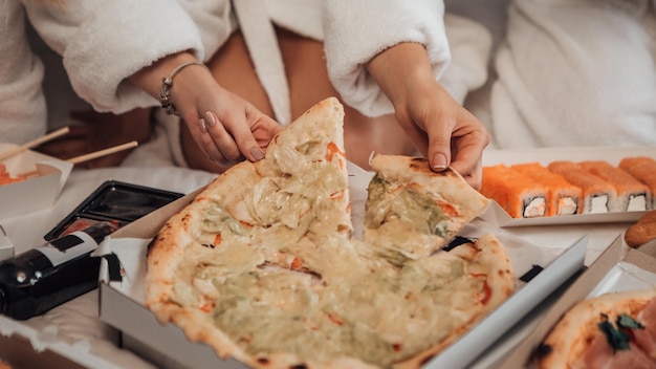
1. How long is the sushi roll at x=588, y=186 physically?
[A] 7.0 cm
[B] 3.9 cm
[A]
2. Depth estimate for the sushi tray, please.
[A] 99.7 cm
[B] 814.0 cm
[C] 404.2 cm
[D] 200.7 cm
[A]
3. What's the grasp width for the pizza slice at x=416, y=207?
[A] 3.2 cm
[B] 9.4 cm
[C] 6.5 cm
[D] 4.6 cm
[B]
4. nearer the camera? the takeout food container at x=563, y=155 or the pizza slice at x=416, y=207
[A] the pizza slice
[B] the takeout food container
[A]
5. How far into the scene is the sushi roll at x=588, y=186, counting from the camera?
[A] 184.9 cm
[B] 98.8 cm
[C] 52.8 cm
[B]
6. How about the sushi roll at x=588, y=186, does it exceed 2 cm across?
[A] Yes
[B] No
[A]
